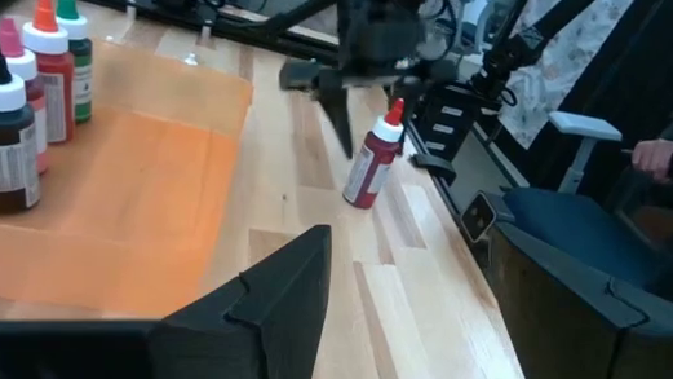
To reach the orange-tipped bottle at (44, 34), the hand has to go left.
In camera coordinates, the orange-tipped bottle at (44, 34) has a depth of 310 mm.
The up/down offset of the orange-tipped bottle at (44, 34) from the tool axis, in the gripper's frame, is 47 mm up.
The straight-line distance between the gripper tips and the red-labelled bottle at (380, 146) is 301 mm.
